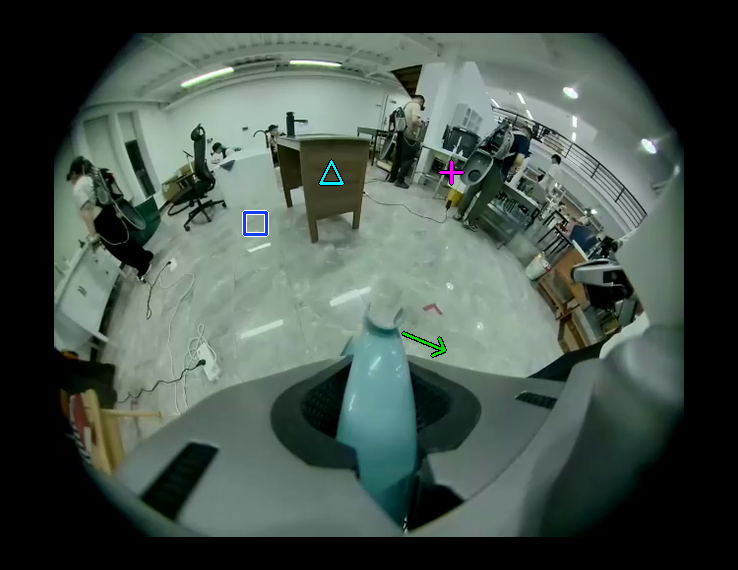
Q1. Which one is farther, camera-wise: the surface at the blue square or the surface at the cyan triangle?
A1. The surface at the blue square

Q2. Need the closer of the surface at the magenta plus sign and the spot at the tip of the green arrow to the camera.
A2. The spot at the tip of the green arrow

